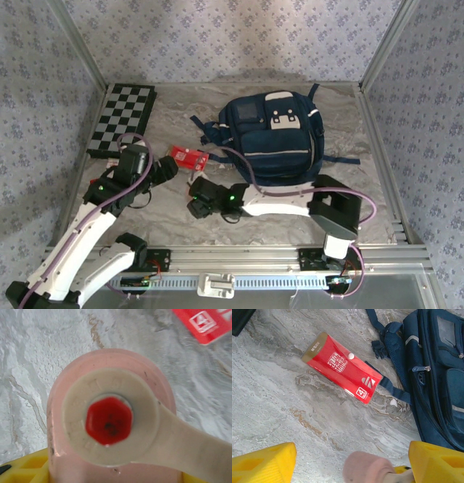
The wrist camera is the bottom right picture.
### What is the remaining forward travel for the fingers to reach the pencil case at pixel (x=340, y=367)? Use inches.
8.5 in

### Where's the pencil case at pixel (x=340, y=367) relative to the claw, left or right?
left

